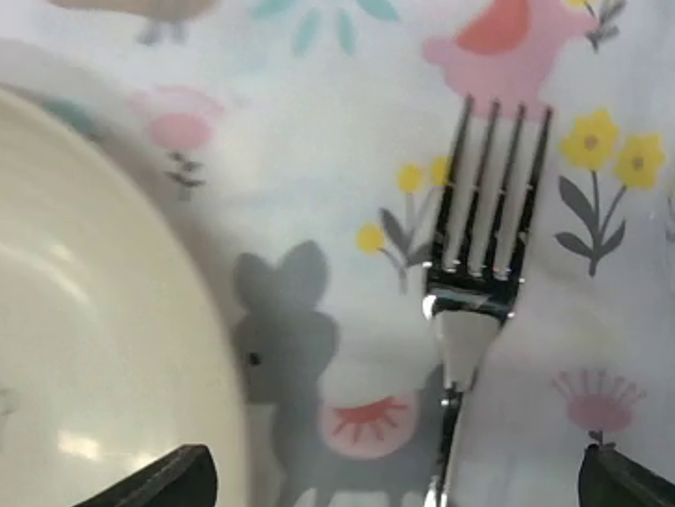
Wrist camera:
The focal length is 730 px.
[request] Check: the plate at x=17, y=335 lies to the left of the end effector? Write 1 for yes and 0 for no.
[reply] 1
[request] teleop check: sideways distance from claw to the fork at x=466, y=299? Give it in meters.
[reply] Right by 0.019 m
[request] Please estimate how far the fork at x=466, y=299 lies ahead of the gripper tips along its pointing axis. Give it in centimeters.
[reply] 5.8 cm
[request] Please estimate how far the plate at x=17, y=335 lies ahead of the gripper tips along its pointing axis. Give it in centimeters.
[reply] 5.8 cm
